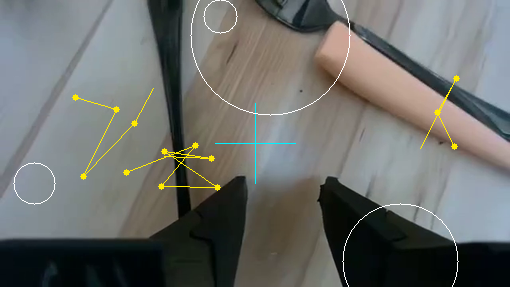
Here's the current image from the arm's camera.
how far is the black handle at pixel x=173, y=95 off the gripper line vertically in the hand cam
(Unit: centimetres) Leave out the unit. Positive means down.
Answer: -3.8
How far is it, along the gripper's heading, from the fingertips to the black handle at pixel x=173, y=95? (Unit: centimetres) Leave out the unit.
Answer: 0.6
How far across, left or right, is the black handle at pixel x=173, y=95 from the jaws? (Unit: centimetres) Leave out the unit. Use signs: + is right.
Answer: -4.4
